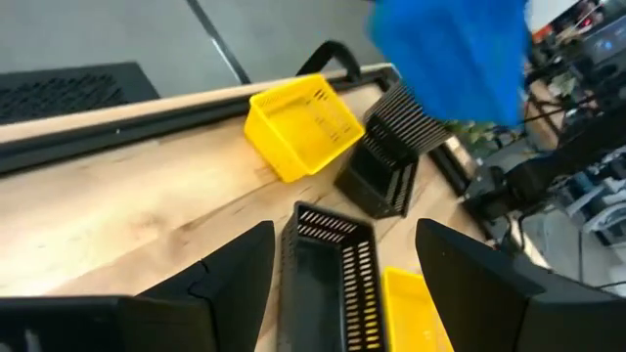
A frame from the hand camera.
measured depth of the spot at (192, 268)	7.1 cm
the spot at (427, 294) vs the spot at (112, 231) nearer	the spot at (112, 231)
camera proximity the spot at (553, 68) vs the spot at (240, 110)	the spot at (240, 110)
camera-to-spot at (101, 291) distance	24.5 cm
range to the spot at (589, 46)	259.1 cm
